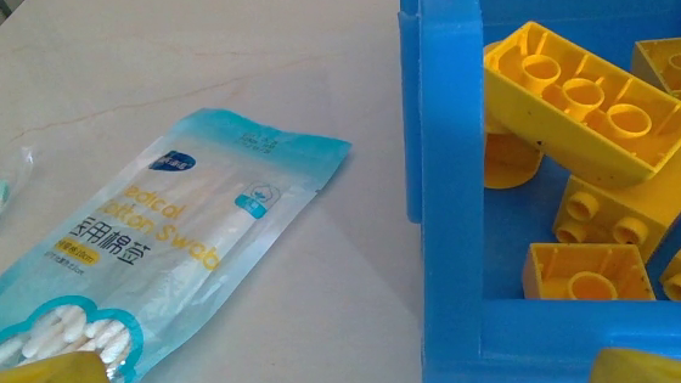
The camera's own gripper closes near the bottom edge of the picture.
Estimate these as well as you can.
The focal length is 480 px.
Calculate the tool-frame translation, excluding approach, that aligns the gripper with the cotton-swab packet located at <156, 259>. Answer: Move 0.071 m to the left and 0.027 m down.
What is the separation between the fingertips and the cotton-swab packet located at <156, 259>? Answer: My estimate: 0.112 m.
